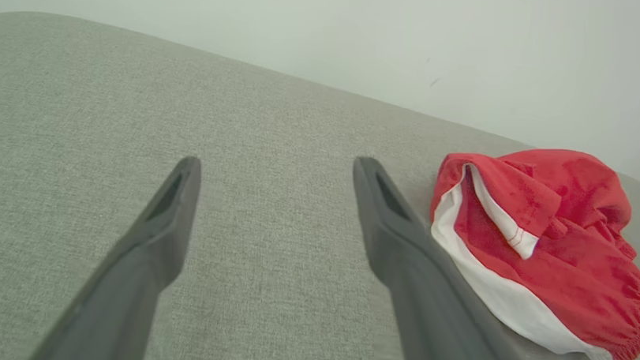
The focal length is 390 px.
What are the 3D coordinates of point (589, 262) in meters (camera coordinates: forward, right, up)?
(0.298, 0.188, -0.057)

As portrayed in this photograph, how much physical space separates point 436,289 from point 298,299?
0.565ft

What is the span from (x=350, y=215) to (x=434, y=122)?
26.8cm

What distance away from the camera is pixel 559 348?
0.887 feet

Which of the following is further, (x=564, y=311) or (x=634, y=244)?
(x=634, y=244)

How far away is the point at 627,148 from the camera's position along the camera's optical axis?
2.747 ft

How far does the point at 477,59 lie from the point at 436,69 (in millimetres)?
70

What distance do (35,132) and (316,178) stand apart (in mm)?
207

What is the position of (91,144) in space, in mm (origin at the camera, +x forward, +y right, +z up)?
(252, -160, 24)

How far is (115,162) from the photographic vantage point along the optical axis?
0.815ft

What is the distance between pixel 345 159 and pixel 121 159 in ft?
0.607

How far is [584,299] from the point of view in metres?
0.287

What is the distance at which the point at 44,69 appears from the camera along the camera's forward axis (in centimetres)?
29.7

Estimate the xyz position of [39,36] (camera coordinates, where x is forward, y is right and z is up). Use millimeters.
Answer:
(337, -281, 142)

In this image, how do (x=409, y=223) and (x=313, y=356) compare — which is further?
(x=313, y=356)

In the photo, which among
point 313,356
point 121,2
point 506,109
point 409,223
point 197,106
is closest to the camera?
point 409,223

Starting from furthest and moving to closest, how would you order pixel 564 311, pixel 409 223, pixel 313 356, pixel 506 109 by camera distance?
1. pixel 506 109
2. pixel 564 311
3. pixel 313 356
4. pixel 409 223

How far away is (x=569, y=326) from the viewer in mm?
271

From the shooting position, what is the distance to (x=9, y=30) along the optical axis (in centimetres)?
33.3

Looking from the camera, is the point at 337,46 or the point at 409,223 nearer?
the point at 409,223

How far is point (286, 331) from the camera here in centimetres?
21.9

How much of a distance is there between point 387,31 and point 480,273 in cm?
45.2

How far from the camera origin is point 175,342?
0.193 meters
